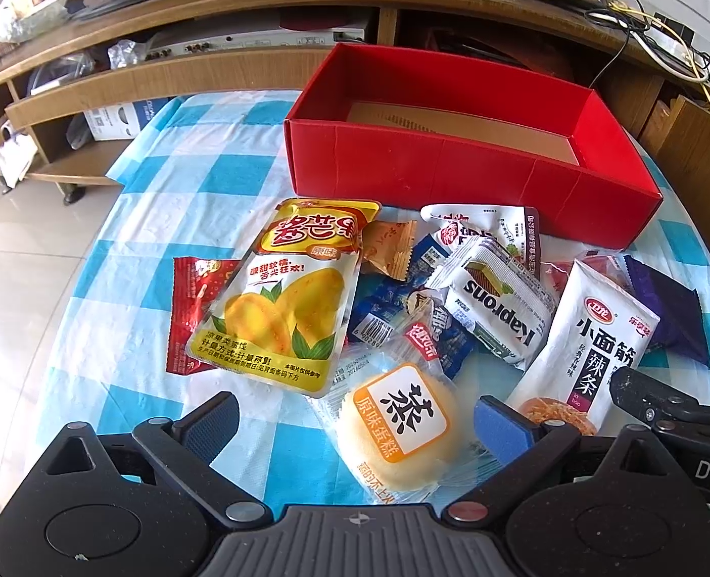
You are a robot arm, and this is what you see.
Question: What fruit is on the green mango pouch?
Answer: The mango pouch is yellow, not green.

Question: In this photo, does the blue-and-white checked tablecloth near (x=168, y=215) lie less than 20 cm from the point the shot was taken from? Yes or no?
Answer: no

Question: In this picture, how far from the camera is the round steamed cake near (x=400, y=432)?
Answer: 14.5 cm

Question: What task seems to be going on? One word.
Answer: Packing

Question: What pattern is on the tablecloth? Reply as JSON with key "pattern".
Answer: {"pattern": "checked"}

Question: How far away from the viewer does the yellow mango pouch near (x=284, y=296) sit?
Answer: 18.7 cm

